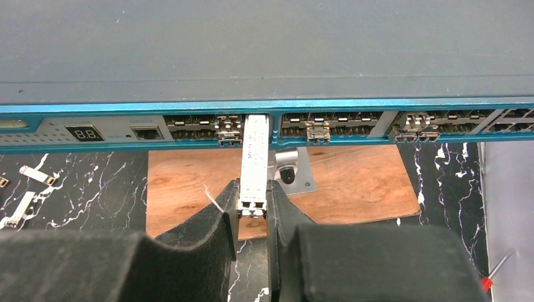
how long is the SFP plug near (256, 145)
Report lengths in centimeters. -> It measures roughly 5.3 cm.
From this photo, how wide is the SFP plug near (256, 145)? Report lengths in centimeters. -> Probably around 1.3 cm.
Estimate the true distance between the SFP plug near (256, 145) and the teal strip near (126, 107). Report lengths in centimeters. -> Roughly 6.9 cm.
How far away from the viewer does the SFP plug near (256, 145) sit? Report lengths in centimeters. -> Its depth is about 13.9 cm.
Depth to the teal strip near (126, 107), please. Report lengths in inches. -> Roughly 5.5 in from the viewpoint.
